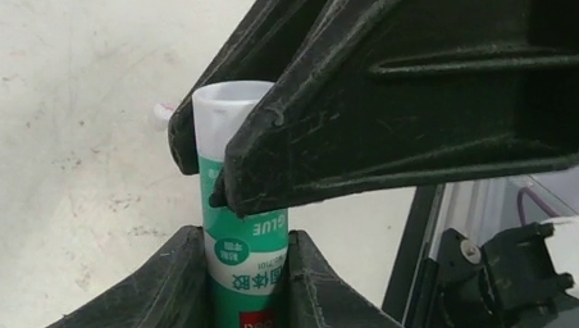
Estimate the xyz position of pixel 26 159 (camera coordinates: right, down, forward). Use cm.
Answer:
(-21.8, -0.4, 44.8)

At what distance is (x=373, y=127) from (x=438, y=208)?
591mm

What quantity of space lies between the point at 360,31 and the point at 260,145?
0.091ft

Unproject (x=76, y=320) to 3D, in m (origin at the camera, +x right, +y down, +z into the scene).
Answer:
(-0.033, 0.024, 0.083)

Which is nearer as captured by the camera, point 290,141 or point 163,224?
point 290,141

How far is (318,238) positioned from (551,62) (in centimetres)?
45.8

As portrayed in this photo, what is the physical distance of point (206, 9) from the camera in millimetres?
651

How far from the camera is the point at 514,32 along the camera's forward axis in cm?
12.1

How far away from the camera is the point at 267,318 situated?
0.128 metres

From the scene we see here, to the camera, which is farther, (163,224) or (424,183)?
(163,224)

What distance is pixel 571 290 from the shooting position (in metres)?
0.471

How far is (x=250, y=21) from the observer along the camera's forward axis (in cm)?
12.6

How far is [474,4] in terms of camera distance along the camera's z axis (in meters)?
0.114

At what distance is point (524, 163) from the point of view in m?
0.121

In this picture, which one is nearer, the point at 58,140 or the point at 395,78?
the point at 395,78

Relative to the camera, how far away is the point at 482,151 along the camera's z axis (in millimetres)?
123

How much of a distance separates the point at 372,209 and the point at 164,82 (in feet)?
0.865

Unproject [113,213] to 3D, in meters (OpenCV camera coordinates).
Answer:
(-0.150, 0.042, 0.463)

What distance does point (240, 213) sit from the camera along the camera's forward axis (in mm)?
108

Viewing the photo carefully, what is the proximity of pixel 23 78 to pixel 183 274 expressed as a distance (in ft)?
1.460

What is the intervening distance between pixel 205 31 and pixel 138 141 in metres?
0.182
